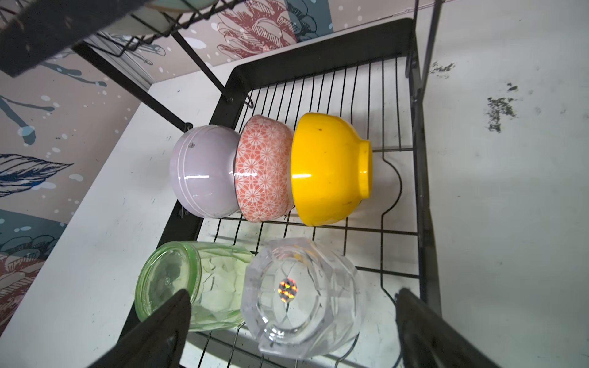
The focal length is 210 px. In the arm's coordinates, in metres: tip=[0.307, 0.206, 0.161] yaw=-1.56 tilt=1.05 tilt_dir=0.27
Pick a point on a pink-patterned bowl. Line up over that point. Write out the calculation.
Pink-patterned bowl: pixel (263, 169)
Where the gripper would land: (316, 301)
Offset right in the image ≈ -0.044 m
Offset up in the image ≈ 0.100 m
Image right, in the arm's axes = (cos(yaw), sin(yaw)) = (cos(-1.56), sin(-1.56)) = (0.011, -1.000)
Image up, in the arm's axes = (-sin(yaw), cos(yaw)) = (1.000, 0.011)
Move = offset right · image right + offset up · image up = -0.044 · (0.011, -1.000) + 0.100 · (1.000, 0.011) = (0.100, 0.045) m
Target = tip + move = (0.307, 0.206) + (0.100, 0.045) = (0.407, 0.251) m
Length of the move = √(0.100² + 0.045²) = 0.110 m
Lined up already (within 0.02 m)? 0.110 ≥ 0.02, so no
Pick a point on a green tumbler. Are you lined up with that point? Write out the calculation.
Green tumbler: pixel (178, 280)
Where the gripper would land: (316, 301)
Offset right in the image ≈ -0.118 m
Offset up in the image ≈ 0.016 m
Image right, in the arm's axes = (cos(yaw), sin(yaw)) = (cos(-1.56), sin(-1.56)) = (0.011, -1.000)
Image up, in the arm's axes = (-sin(yaw), cos(yaw)) = (1.000, 0.011)
Move = offset right · image right + offset up · image up = -0.118 · (0.011, -1.000) + 0.016 · (1.000, 0.011) = (0.015, 0.118) m
Target = tip + move = (0.307, 0.206) + (0.015, 0.118) = (0.322, 0.324) m
Length of the move = √(0.015² + 0.118²) = 0.119 m
Lined up (within 0.02 m)? 0.119 ≥ 0.02, so no
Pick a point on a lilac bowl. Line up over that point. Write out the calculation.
Lilac bowl: pixel (204, 172)
Where the gripper would land: (316, 301)
Offset right in the image ≈ -0.117 m
Offset up in the image ≈ 0.115 m
Image right, in the arm's axes = (cos(yaw), sin(yaw)) = (cos(-1.56), sin(-1.56)) = (0.011, -1.000)
Image up, in the arm's axes = (-sin(yaw), cos(yaw)) = (1.000, 0.011)
Move = offset right · image right + offset up · image up = -0.117 · (0.011, -1.000) + 0.115 · (1.000, 0.011) = (0.114, 0.118) m
Target = tip + move = (0.307, 0.206) + (0.114, 0.118) = (0.421, 0.324) m
Length of the move = √(0.114² + 0.118²) = 0.164 m
Lined up already (within 0.02 m)? 0.164 ≥ 0.02, so no
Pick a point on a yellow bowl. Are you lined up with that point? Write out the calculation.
Yellow bowl: pixel (328, 166)
Where the gripper would land: (316, 301)
Offset right in the image ≈ 0.015 m
Offset up in the image ≈ 0.091 m
Image right, in the arm's axes = (cos(yaw), sin(yaw)) = (cos(-1.56), sin(-1.56)) = (0.011, -1.000)
Image up, in the arm's axes = (-sin(yaw), cos(yaw)) = (1.000, 0.011)
Move = offset right · image right + offset up · image up = 0.015 · (0.011, -1.000) + 0.091 · (1.000, 0.011) = (0.091, -0.014) m
Target = tip + move = (0.307, 0.206) + (0.091, -0.014) = (0.398, 0.192) m
Length of the move = √(0.091² + (-0.014)²) = 0.092 m
Lined up (within 0.02 m)? 0.092 ≥ 0.02, so no
